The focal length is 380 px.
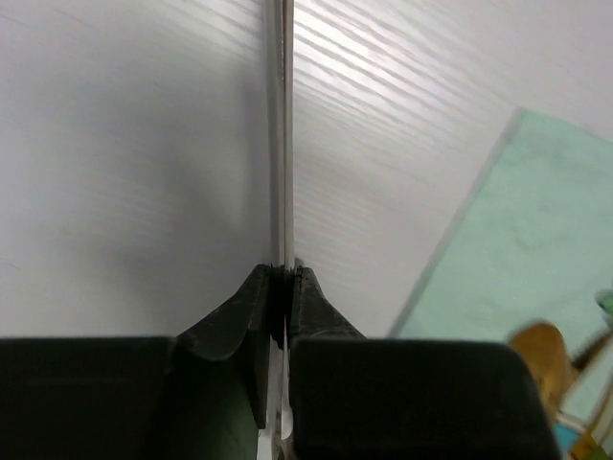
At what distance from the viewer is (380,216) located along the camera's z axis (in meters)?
0.151

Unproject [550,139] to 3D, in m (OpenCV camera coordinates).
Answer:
(0.100, -0.037, 0.148)

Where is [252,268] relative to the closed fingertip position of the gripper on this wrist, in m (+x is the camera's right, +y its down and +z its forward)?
(-0.014, -0.003, 0.003)

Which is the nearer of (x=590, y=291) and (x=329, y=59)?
(x=329, y=59)

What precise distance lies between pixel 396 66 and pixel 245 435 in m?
0.123

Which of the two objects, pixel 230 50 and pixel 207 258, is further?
pixel 207 258

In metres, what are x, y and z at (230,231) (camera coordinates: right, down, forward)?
(-0.027, -0.001, 0.146)

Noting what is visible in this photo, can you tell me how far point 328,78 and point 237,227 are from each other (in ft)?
0.208

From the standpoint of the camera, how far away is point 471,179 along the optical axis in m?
0.150

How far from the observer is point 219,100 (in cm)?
12.8

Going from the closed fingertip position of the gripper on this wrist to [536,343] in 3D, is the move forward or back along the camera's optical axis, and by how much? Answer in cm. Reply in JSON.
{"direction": "forward", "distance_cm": 3.4}

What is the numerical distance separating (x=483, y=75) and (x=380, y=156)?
46mm

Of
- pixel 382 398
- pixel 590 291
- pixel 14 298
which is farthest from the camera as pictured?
pixel 590 291

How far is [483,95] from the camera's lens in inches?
5.43

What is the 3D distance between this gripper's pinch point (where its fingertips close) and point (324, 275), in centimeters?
1.8

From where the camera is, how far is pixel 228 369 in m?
0.064

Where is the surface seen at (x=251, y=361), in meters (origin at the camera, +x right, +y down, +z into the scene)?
(-0.011, 0.030, 0.089)

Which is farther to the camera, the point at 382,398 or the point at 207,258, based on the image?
the point at 207,258

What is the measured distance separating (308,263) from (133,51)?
9.7cm

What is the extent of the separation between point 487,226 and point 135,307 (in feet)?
0.492

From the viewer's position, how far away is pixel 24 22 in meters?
0.113

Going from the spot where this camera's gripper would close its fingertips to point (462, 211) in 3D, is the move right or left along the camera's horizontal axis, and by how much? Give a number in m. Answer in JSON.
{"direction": "right", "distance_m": 0.073}

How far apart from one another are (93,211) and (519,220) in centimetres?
17.1

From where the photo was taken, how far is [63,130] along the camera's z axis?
0.410 feet

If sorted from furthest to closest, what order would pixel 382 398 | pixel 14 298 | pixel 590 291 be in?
1. pixel 590 291
2. pixel 14 298
3. pixel 382 398

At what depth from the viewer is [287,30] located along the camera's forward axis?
12.2cm

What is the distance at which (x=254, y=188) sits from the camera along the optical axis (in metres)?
0.140
